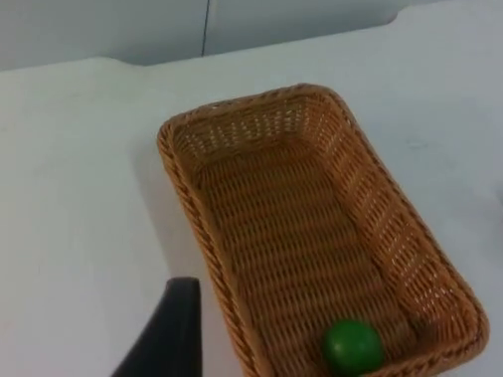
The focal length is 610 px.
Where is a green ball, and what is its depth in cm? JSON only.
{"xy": [353, 347], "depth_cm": 46.3}
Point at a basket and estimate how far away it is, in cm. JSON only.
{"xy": [311, 238], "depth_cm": 56.7}
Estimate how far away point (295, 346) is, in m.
0.491
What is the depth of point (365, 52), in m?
0.791
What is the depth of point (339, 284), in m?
0.535
